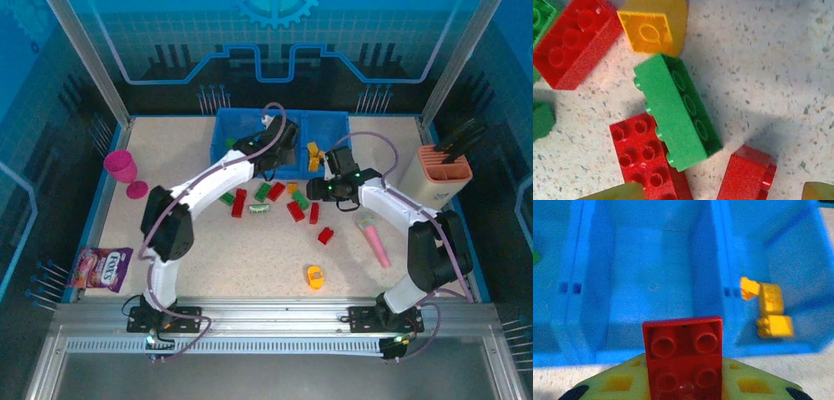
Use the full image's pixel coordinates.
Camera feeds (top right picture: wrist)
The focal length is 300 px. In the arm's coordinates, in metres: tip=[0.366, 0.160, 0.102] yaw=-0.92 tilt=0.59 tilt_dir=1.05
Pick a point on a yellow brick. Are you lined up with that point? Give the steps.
Yellow brick: at (654, 21)
Spot straight below the gripper: (752, 164)
Gap right in the image ~ -0.059 m
Gap up in the image ~ 0.080 m
Image right, in the arm's axes = (cos(yaw), sin(yaw)) = (cos(-0.92), sin(-0.92)) = (0.606, -0.796)
Image up, in the arm's axes = (-sin(yaw), cos(yaw)) = (0.796, 0.606)
Move = gap right * image right + gap up * image up = -0.059 * (0.606, -0.796) + 0.080 * (0.796, 0.606) = (0.028, 0.095) m
Goal = tip + move = (0.366, 0.160) + (0.028, 0.095) = (0.394, 0.255) m
Distance to move = sqrt(0.028**2 + 0.095**2) = 0.099 m
Lined up (within 0.02 m)? 0.099 >= 0.02, so no
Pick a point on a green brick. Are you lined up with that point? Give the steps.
Green brick: at (677, 110)
Spot straight below the gripper: (752, 164)
Gap right in the image ~ -0.040 m
Gap up in the image ~ 0.027 m
Image right, in the arm's axes = (cos(yaw), sin(yaw)) = (cos(-0.92), sin(-0.92)) = (0.606, -0.796)
Image up, in the arm's axes = (-sin(yaw), cos(yaw)) = (0.796, 0.606)
Move = gap right * image right + gap up * image up = -0.040 * (0.606, -0.796) + 0.027 * (0.796, 0.606) = (-0.003, 0.048) m
Goal = tip + move = (0.366, 0.160) + (-0.003, 0.048) = (0.363, 0.208) m
Distance to move = sqrt((-0.003)**2 + 0.048**2) = 0.048 m
Lined up (within 0.02 m)? 0.048 >= 0.02, so no
